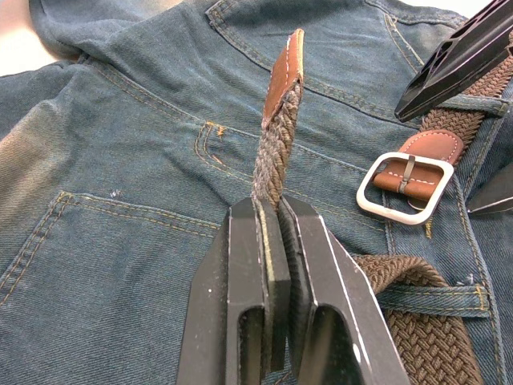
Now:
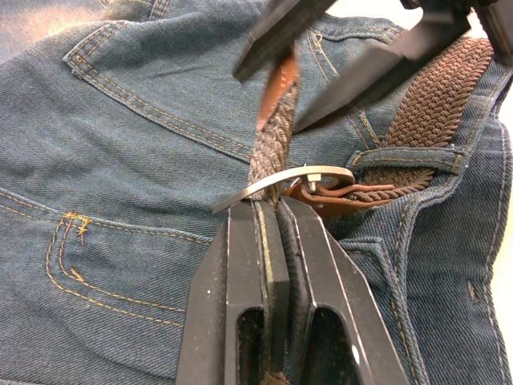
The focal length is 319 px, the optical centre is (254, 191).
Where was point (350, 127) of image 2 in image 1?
hidden
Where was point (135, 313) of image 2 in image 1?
hidden
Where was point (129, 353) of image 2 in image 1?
hidden
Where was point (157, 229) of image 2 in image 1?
hidden
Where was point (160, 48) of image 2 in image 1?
[273, 14]
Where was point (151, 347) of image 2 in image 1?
hidden
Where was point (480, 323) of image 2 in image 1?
out of view
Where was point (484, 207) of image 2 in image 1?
out of view
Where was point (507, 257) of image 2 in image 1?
out of view
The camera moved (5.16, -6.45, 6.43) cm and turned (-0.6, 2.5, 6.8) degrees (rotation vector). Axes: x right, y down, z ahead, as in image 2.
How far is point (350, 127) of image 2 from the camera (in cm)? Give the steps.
Same point in image 1: hidden, so can't triangulate
Estimated depth ~ 20.1 cm
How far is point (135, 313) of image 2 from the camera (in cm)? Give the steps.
Same point in image 1: hidden, so can't triangulate
Estimated depth ~ 15.4 cm
